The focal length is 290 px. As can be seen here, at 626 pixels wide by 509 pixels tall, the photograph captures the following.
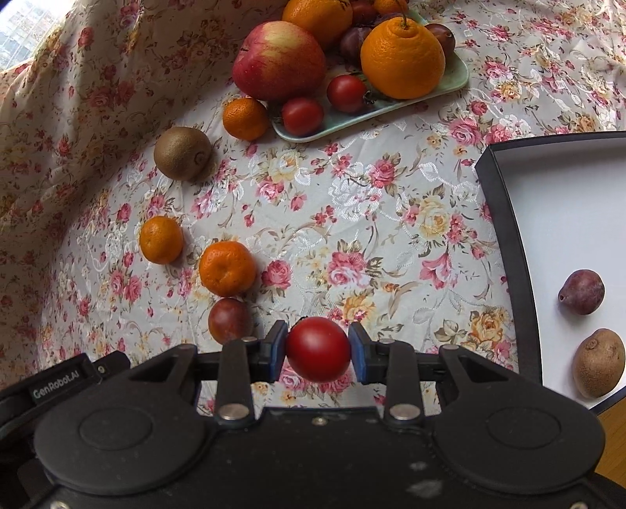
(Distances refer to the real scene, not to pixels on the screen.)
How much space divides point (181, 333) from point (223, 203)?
124 millimetres

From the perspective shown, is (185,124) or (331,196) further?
(185,124)

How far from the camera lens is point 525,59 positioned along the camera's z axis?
0.642ft

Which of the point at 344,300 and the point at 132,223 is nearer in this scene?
the point at 344,300

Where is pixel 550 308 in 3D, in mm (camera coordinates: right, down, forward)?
(177, 40, 172)

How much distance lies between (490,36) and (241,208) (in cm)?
32.4

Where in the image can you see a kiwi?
[598, 363]

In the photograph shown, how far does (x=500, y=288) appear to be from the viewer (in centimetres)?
18.6

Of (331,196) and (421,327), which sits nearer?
(421,327)

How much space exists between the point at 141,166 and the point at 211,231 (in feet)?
0.461

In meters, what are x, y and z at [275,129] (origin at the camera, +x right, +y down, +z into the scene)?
(-0.042, -0.115, 0.245)

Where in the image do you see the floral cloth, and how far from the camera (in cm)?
[352, 219], 21.6 cm

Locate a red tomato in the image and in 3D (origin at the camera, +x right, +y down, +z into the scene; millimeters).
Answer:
(317, 349), at (-1, 38, 115)

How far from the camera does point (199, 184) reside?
0.253 m

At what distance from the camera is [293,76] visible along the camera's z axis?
191 mm

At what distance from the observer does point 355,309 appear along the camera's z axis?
20.8 cm

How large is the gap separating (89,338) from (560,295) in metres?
0.483

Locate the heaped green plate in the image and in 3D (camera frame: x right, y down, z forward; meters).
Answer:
(450, 84), at (0.115, -0.155, 0.210)

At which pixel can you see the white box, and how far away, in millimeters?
(504, 219), 165 millimeters

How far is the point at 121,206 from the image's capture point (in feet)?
0.906

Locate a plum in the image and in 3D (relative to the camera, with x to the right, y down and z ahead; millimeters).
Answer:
(229, 320), at (-66, 45, 197)

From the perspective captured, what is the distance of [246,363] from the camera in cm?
7.8

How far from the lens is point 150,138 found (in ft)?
0.928
